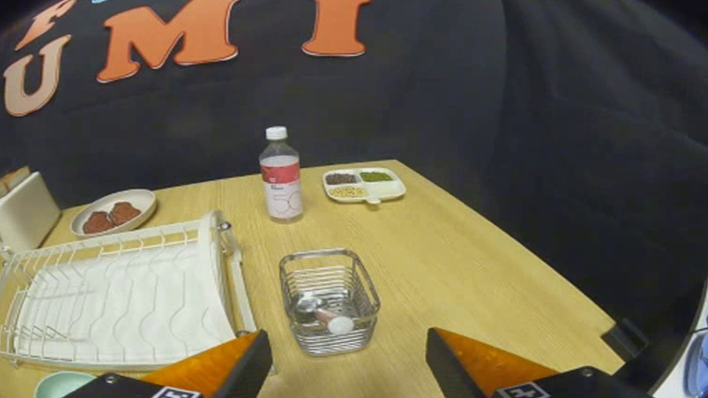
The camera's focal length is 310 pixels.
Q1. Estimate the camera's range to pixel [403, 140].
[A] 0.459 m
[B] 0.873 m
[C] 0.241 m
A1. B

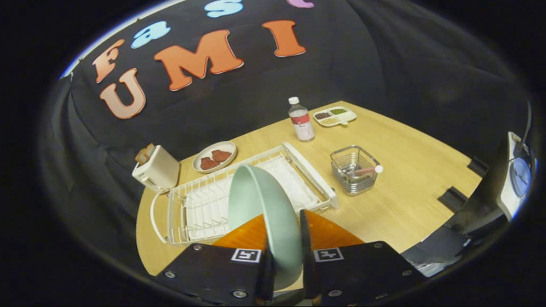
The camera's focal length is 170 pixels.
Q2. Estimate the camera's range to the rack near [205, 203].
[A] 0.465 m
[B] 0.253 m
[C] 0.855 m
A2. A

